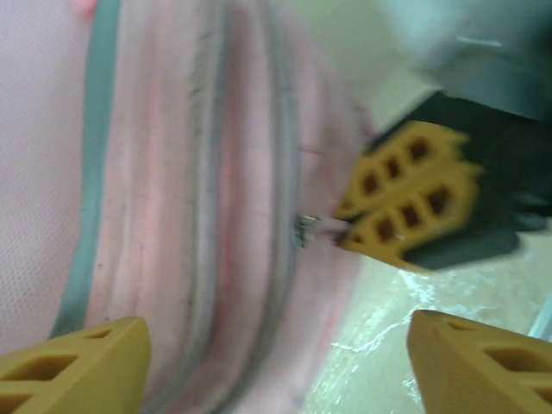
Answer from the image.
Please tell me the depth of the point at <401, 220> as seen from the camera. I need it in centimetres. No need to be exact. roughly 12 centimetres
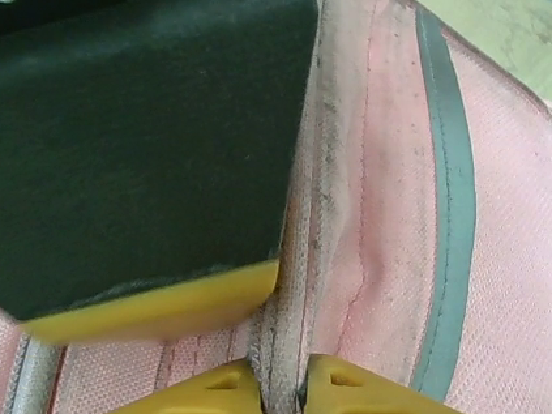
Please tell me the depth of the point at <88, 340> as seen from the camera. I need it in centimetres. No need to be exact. roughly 8 centimetres
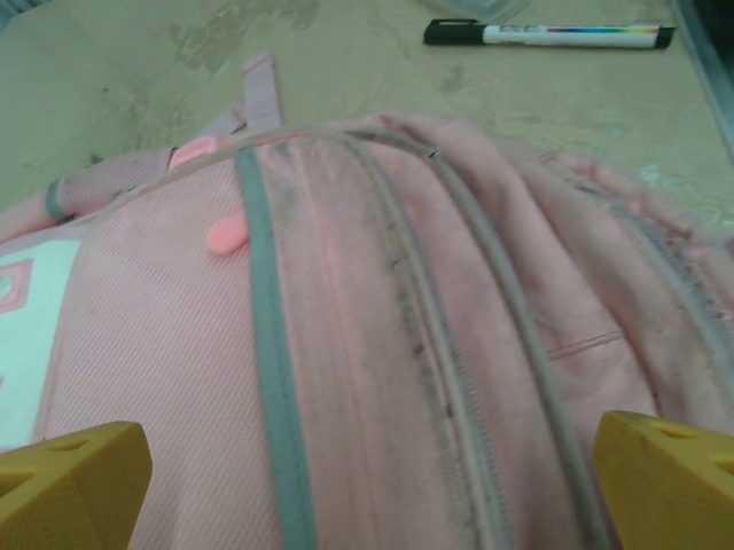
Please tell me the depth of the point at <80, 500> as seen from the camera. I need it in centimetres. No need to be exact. roughly 7 centimetres
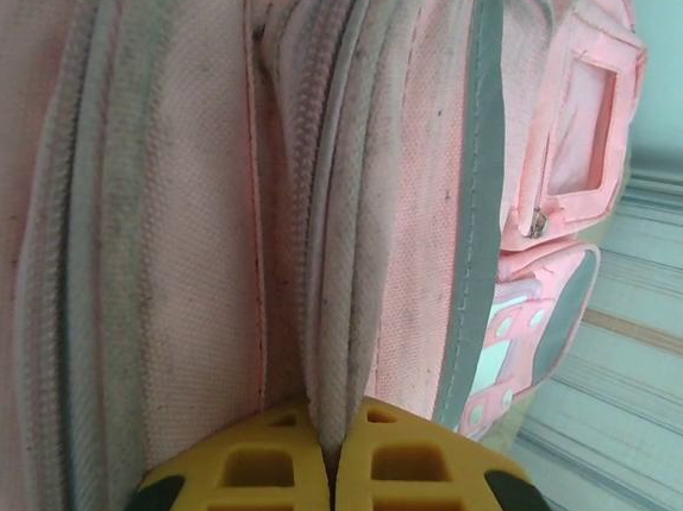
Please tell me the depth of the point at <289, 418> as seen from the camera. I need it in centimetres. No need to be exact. roughly 8 centimetres
